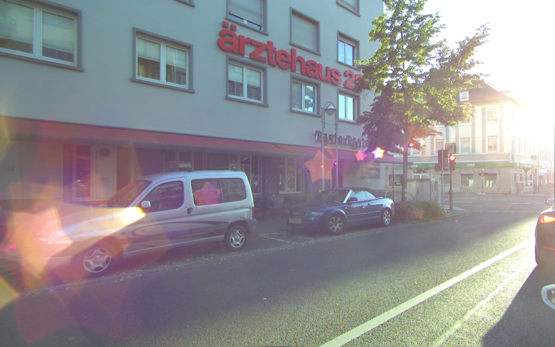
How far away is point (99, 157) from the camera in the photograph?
8819mm

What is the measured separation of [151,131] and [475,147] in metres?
40.6

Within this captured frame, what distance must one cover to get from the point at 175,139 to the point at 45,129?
3010 mm

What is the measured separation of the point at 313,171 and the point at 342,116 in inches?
156

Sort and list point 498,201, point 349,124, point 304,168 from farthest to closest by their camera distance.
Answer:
point 498,201 → point 349,124 → point 304,168

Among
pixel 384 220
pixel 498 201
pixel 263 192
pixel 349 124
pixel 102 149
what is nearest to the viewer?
pixel 102 149

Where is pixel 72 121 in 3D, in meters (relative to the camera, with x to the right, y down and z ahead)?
(-5.86, -1.48, 8.07)

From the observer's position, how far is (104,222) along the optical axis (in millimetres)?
4700

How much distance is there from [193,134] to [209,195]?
172 inches

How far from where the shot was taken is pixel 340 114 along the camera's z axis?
16243 mm

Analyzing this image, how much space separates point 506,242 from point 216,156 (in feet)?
30.1

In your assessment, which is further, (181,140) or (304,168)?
(304,168)

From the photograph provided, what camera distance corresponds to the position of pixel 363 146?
1694 cm

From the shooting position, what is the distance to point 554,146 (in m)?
55.8

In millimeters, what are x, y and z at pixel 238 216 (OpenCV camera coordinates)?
(-927, 891, 6463)

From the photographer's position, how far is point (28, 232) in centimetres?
764

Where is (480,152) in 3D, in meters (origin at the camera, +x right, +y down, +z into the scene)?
(25.99, -2.87, 36.74)

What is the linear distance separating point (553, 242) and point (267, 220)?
773 centimetres

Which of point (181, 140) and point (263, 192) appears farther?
point (263, 192)

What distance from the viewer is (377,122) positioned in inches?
523

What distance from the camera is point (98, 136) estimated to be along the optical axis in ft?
22.9

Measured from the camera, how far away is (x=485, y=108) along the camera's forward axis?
36.7m

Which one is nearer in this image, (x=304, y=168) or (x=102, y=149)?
(x=102, y=149)
